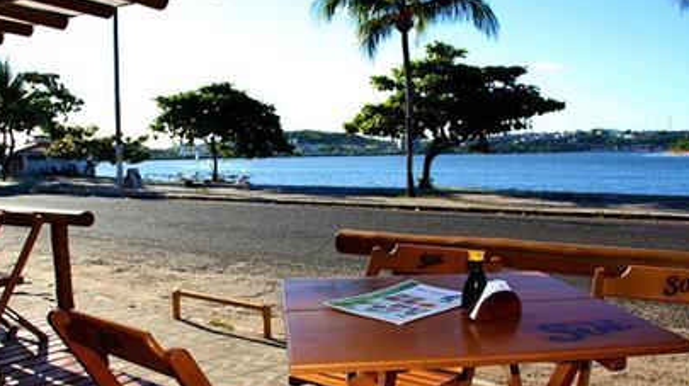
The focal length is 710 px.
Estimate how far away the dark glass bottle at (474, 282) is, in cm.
271.5
